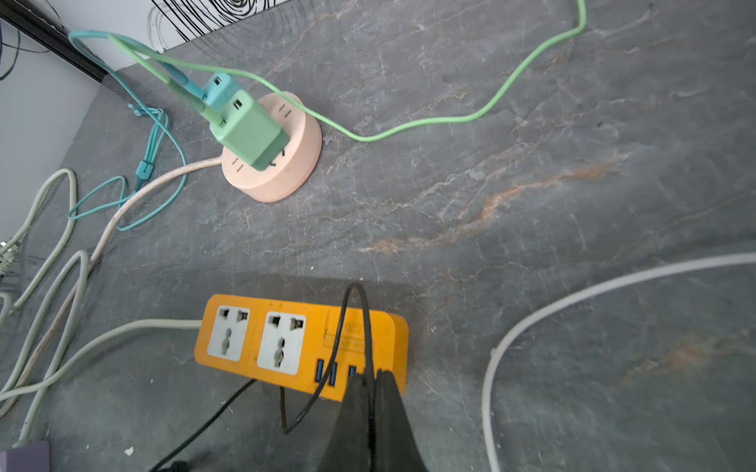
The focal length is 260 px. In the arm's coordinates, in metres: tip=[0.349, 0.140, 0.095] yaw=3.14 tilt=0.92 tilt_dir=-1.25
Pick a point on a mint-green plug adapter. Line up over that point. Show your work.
Mint-green plug adapter: at (248, 131)
Spot straight below the gripper: (419, 368)
Offset right in the picture ≈ -0.107 m
Offset up in the picture ≈ 0.159 m
Picture right, in the arm's axes = (cos(yaw), sin(yaw)) = (cos(3.14), sin(3.14)) = (-1.000, 0.002)
Picture up, in the arm's axes = (-sin(yaw), cos(yaw)) = (-0.002, -1.000)
Move = offset right * picture right + offset up * picture up = -0.107 * (-1.000, 0.002) + 0.159 * (-0.002, -1.000) = (0.107, -0.159) m
Goal = tip + move = (0.349, 0.140) + (0.107, -0.159) = (0.456, -0.019) m
Distance to move = sqrt(0.107^2 + (-0.159)^2) = 0.192 m
Already lined up (within 0.02 m)? 0.192 >= 0.02, so no
